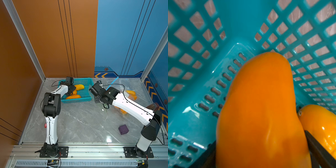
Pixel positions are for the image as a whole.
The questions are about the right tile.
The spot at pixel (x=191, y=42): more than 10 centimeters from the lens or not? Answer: No.
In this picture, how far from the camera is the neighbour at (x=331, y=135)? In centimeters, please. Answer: Approximately 8.1 centimeters.
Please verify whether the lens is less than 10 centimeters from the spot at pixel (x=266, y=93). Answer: Yes.
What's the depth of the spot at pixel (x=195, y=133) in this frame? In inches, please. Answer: That's 4.1 inches.
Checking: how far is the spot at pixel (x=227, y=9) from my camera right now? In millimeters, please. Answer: Looks like 70 millimeters.
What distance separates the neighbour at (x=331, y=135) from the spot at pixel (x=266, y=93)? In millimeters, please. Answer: Just about 82 millimeters.
